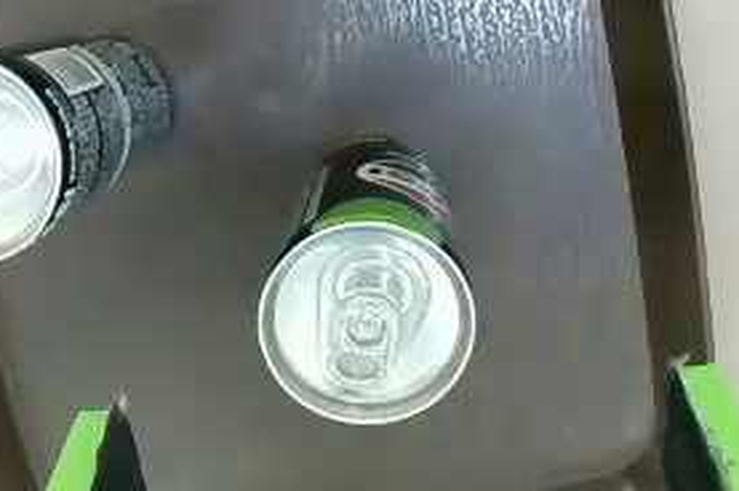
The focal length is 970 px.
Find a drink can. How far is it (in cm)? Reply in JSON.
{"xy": [366, 313], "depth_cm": 22.4}
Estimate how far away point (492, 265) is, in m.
0.34
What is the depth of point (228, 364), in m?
0.35
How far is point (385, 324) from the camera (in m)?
0.22
